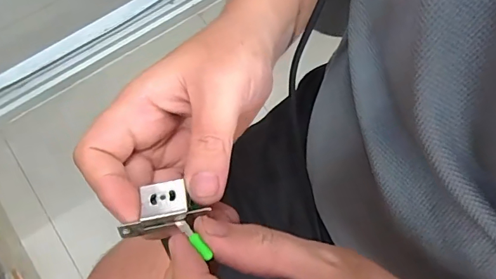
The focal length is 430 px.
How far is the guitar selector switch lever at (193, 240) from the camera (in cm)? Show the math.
Endpoints: (180, 220), (211, 259)
Real size ≈ 2.4 cm
Apparent size = √((211 - 180)² + (259 - 220)²) = 50 px
Distance = focal length × real size / apparent size = 430 × 2.4 / 50 = 20.6 cm
